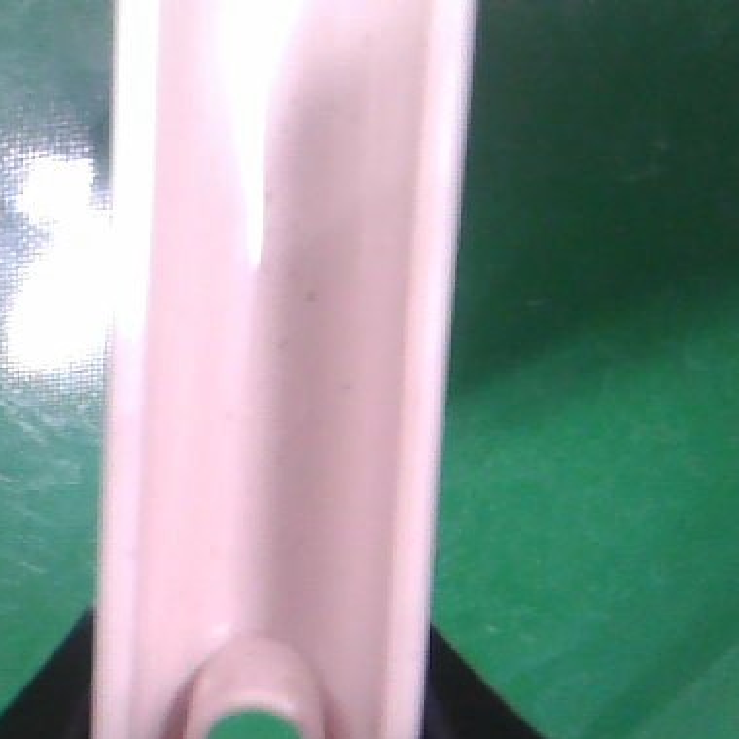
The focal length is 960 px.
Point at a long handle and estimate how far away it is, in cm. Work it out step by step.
Pixel: (286, 160)
Edge pixels: (107, 460), (435, 471)
Span in pixels = sqrt((435 - 107)**2 + (471 - 460)**2) = 328 px
Actual span ~ 3.6 cm
Depth = focal length * actual span / span in pixels = 960 * 3.6 / 328 = 10.5 cm
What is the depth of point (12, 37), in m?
0.161
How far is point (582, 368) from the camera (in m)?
0.178
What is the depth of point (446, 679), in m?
0.098
